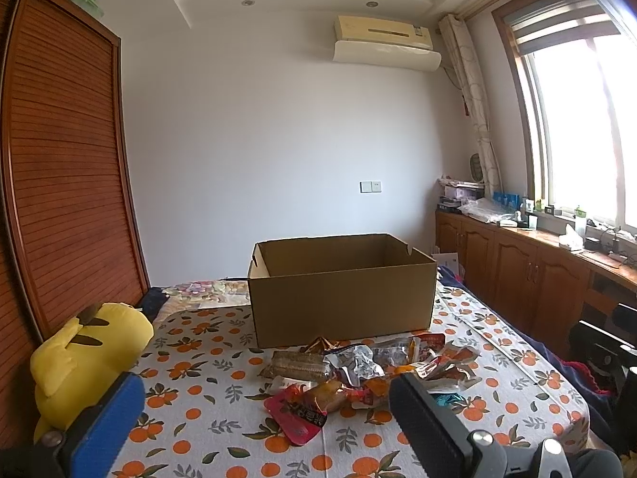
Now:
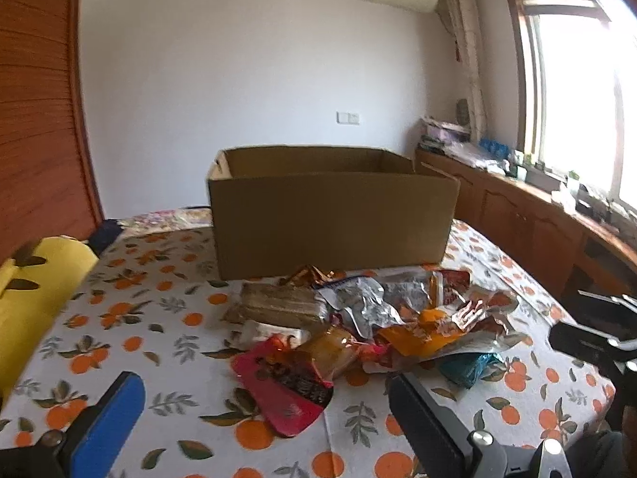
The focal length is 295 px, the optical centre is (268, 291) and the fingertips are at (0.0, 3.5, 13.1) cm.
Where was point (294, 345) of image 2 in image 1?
[304, 390]
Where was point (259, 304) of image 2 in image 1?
[284, 365]
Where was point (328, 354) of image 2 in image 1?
[325, 395]
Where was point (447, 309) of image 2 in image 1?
[420, 364]
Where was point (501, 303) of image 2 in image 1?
[464, 357]
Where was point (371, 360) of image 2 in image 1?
[357, 400]
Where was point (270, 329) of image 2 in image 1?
[291, 381]
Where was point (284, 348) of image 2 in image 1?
[298, 393]
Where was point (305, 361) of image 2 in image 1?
[310, 400]
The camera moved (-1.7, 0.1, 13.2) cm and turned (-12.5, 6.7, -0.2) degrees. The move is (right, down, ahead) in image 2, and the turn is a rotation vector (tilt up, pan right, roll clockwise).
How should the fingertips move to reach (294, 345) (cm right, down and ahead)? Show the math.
Same point in image 1: (304, 390)
Lens distortion: too large to triangulate
Depth: about 23.0 cm
Right of the camera = (x - centre x) * depth / focal length = (294 - 268) * 23.0 / 295 = 2.0 cm
Down from the camera = (y - centre y) * depth / focal length = (345 - 291) * 23.0 / 295 = 4.2 cm
From the fingertips = (right, down, depth) - fingertips = (2.0, 4.2, 23.0) - (0.0, 3.5, 13.1) = (2.0, 0.7, 9.9) cm
Would the fingertips close on that exact spot? no
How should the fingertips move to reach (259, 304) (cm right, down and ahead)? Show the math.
Same point in image 1: (284, 365)
Lens distortion: too large to triangulate
Depth: about 27.7 cm
Right of the camera = (x - centre x) * depth / focal length = (259 - 268) * 27.7 / 295 = -0.8 cm
Down from the camera = (y - centre y) * depth / focal length = (304 - 291) * 27.7 / 295 = 1.2 cm
From the fingertips = (right, down, depth) - fingertips = (-0.8, 1.2, 27.7) - (0.0, 3.5, 13.1) = (-0.8, -2.3, 14.6) cm
Would the fingertips close on that exact spot? no
